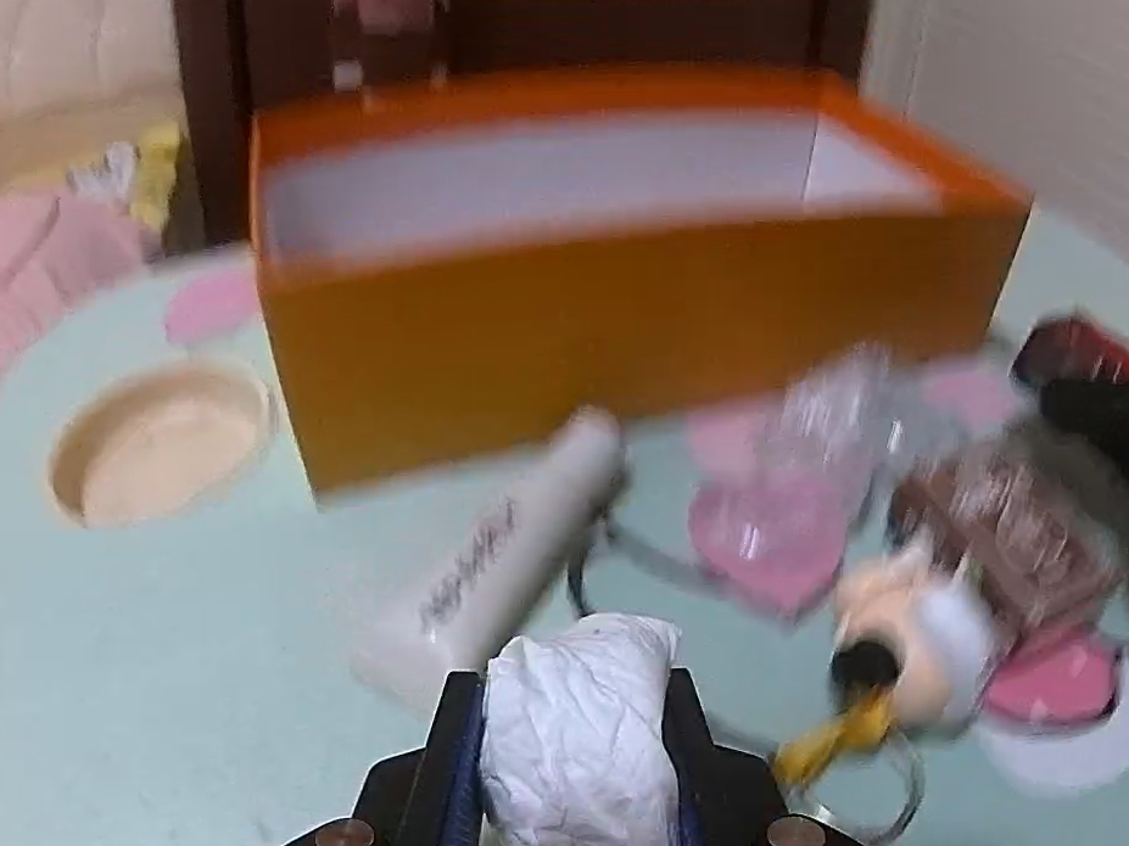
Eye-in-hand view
Is the brown wrapped packet near [1021, 538]'s pixel x-coordinate less than half the image width?
no
Suppose the white tube gets packed so it sits right over the brown wrapped packet near [1021, 538]. In the photo, does the white tube move left or right?
right
